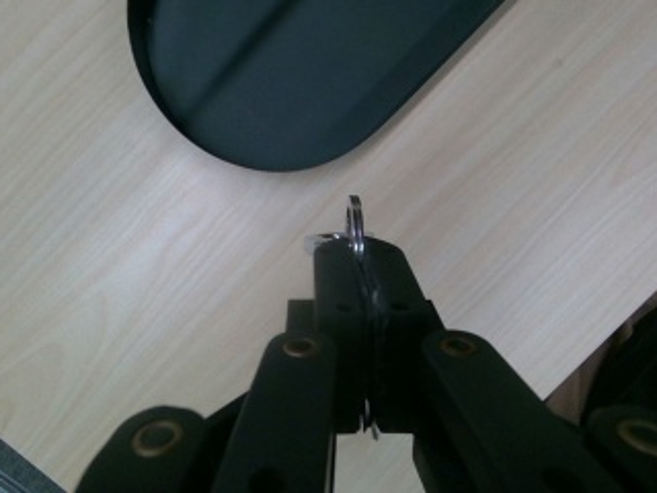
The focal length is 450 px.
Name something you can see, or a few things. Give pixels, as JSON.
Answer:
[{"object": "key ring", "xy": [354, 229]}]

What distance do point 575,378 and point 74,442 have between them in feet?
1.215

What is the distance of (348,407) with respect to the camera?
8.1cm

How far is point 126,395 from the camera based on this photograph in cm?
27.4

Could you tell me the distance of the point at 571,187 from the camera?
11.03 inches

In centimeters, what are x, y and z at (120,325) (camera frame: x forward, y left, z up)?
(26.8, 12.8, -4.9)

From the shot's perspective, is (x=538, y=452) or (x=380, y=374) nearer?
(x=538, y=452)

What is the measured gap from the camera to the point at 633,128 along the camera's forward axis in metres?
0.279

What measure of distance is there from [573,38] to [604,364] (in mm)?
247

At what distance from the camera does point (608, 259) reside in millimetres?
288

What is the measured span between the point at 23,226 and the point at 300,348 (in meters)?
0.256

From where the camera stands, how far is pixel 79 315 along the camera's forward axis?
0.265m

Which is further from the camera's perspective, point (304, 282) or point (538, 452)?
point (304, 282)

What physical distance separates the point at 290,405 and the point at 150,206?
22.8 centimetres

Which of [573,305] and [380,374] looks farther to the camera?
[573,305]

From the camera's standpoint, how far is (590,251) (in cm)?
28.6

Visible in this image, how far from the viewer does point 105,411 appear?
274mm

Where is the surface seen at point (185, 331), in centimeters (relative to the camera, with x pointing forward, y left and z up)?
(27.2, 8.8, -5.3)
